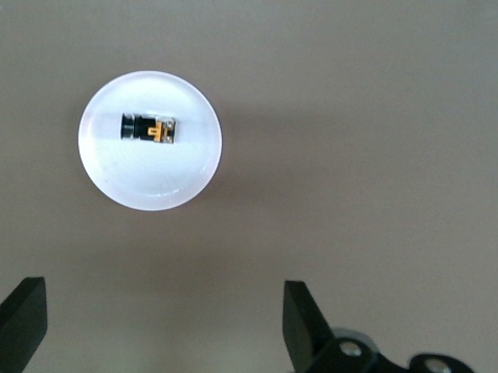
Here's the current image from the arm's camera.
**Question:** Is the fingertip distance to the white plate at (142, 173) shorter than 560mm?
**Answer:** Yes

